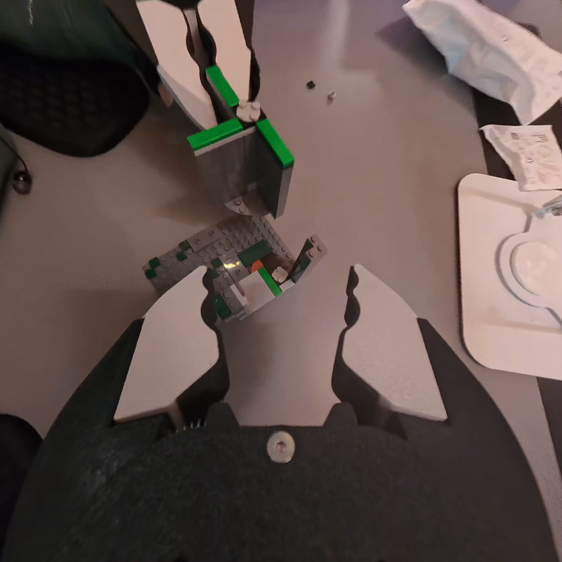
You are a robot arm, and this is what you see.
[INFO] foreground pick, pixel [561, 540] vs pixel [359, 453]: Pixel [359, 453].
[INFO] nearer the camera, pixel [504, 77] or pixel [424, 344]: Pixel [424, 344].
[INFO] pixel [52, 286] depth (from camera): 217 mm.
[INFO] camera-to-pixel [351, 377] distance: 69 mm.
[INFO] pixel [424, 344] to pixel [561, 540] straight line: 313 mm.
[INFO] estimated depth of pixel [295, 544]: 38 mm.
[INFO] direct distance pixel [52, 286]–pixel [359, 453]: 284 mm.
